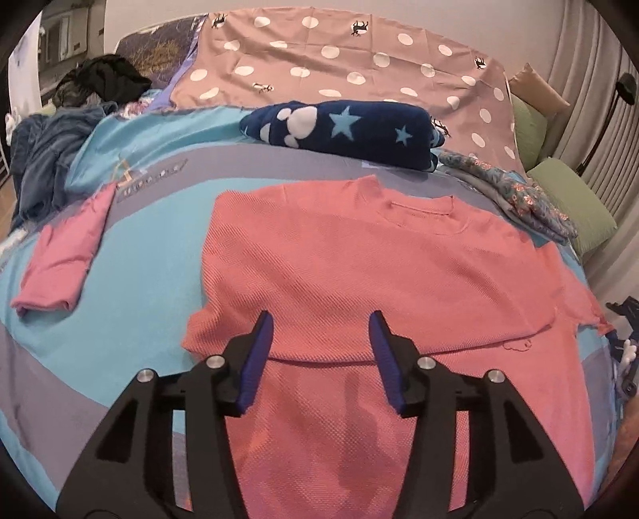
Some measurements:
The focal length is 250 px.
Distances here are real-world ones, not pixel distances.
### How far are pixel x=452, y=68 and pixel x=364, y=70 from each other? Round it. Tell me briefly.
Approximately 43 cm.

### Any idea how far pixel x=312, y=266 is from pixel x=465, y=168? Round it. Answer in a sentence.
They're about 41 cm apart.

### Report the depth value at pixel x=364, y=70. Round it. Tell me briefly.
Maybe 72 cm.

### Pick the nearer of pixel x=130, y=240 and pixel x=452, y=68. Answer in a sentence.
Pixel x=130, y=240 is nearer the lens.

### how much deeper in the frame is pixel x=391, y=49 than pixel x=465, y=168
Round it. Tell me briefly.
30 cm.

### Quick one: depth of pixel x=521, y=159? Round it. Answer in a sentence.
I'd say 79 cm.

